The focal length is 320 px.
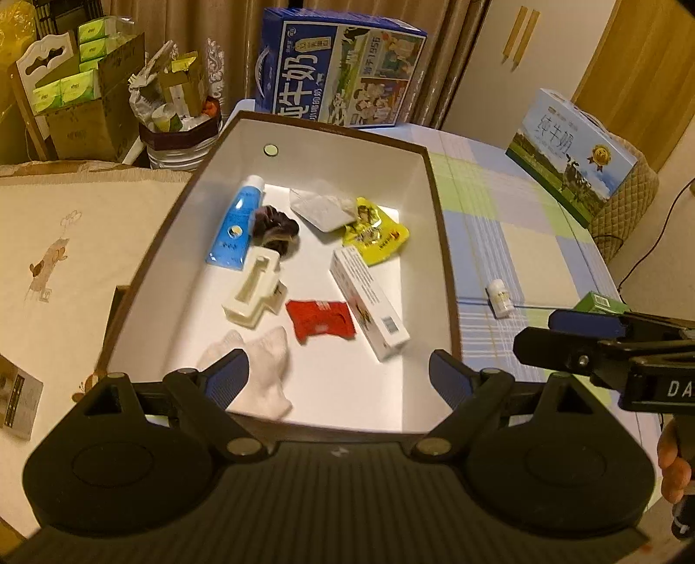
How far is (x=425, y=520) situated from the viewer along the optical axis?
4.0 cm

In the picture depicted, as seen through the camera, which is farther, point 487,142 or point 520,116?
point 487,142

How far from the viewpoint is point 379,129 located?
611 mm

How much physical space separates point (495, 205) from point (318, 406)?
469mm

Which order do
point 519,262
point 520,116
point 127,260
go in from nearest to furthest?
point 519,262
point 127,260
point 520,116

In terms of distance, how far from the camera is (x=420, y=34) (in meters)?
0.448

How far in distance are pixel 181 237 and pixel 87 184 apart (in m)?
0.836

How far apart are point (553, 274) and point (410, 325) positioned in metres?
0.325

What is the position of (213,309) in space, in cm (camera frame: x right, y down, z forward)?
(-13.5, 3.6, 32.3)

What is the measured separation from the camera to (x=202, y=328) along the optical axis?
1.012 ft

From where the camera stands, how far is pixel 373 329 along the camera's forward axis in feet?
1.035

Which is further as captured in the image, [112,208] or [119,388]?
[112,208]

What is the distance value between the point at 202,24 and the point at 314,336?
5.140ft

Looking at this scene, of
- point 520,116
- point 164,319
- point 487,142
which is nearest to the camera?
point 164,319

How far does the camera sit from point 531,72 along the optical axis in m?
0.724

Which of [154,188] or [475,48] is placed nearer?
[154,188]

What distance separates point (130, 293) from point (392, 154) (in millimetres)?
335

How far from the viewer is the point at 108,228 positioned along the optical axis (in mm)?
675

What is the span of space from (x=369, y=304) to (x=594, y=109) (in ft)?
2.640

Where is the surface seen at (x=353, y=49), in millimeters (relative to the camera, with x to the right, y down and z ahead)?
(22, -366, 433)

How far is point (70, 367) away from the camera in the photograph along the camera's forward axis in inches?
18.21

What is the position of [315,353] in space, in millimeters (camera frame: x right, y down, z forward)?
(-25, 79, 317)

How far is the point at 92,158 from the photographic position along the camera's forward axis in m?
0.814
